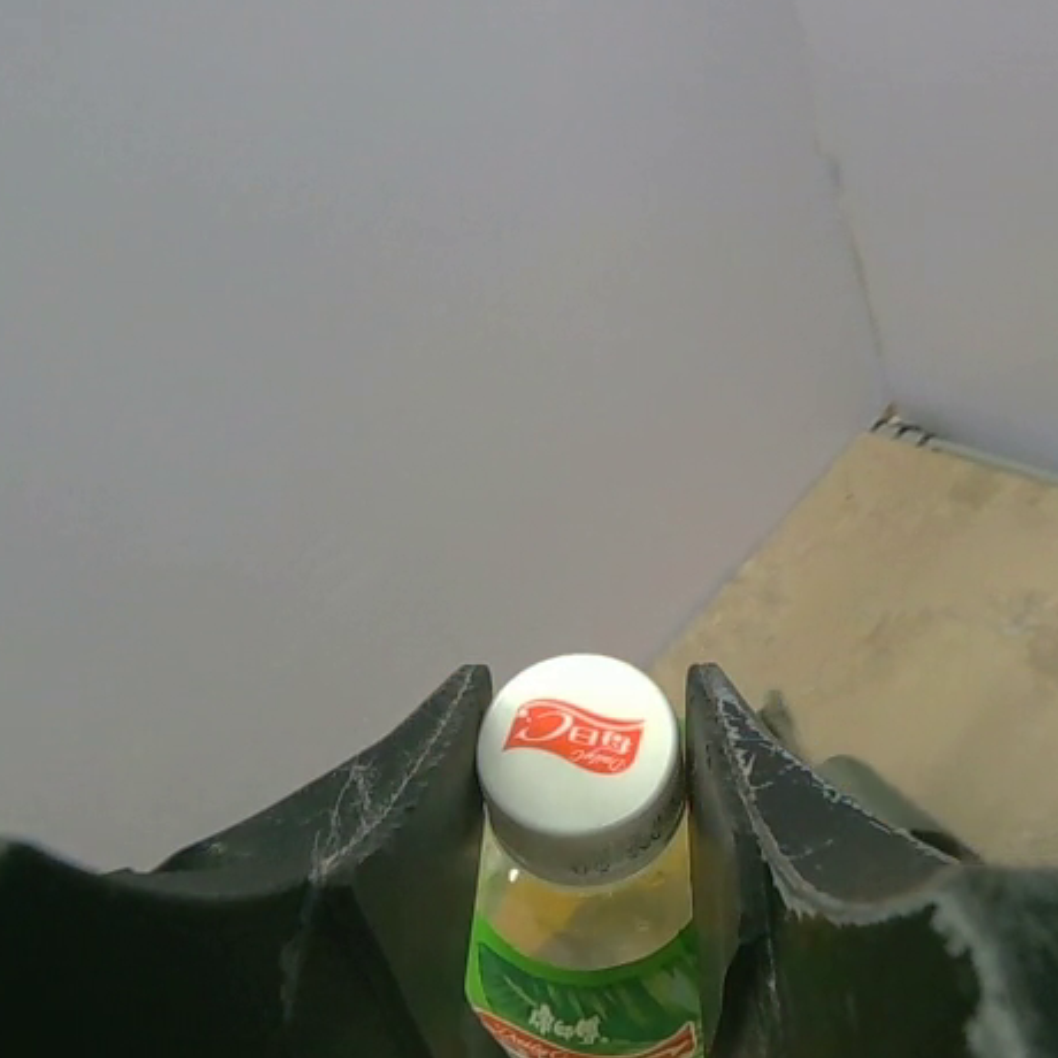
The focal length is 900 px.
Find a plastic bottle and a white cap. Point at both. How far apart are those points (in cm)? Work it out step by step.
Plastic bottle: at (580, 967), depth ~ 12.2 cm
White cap: at (580, 737), depth ~ 12.1 cm
Offset across the image ~ 3.2 cm
Depth offset = 12.2 - 12.1 = 0.1 cm
Total distance = sqrt(offset across the image**2 + depth offset**2) = sqrt(3.2**2 + 0.1**2) = 3.2 cm
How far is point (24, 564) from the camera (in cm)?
48.9
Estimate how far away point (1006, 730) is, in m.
0.677
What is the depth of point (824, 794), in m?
0.090
